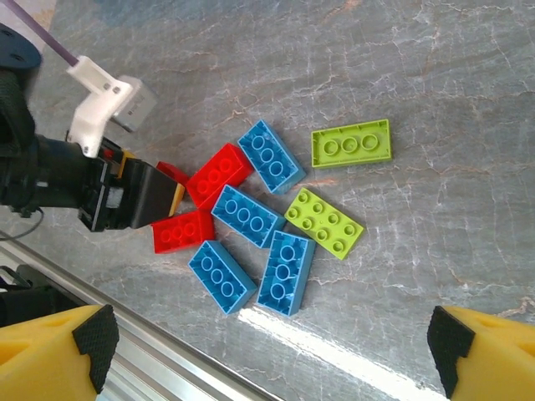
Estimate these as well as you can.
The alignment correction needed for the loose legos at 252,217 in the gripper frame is 1.7 cm left and 7.1 cm down.
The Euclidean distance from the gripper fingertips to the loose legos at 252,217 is 19.9 cm.
